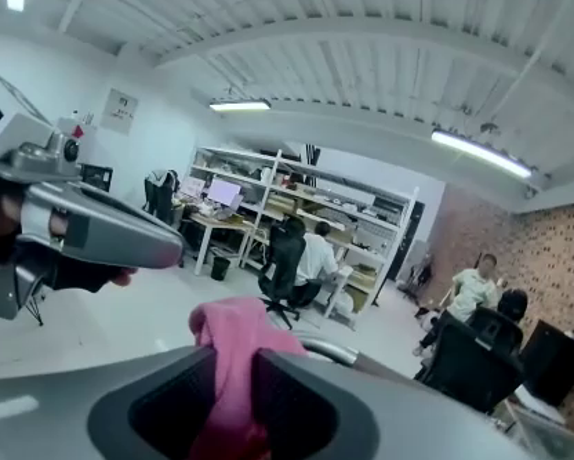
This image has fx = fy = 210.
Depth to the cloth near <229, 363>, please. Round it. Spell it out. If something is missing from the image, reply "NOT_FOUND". nine centimetres
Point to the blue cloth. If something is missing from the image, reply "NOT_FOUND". NOT_FOUND
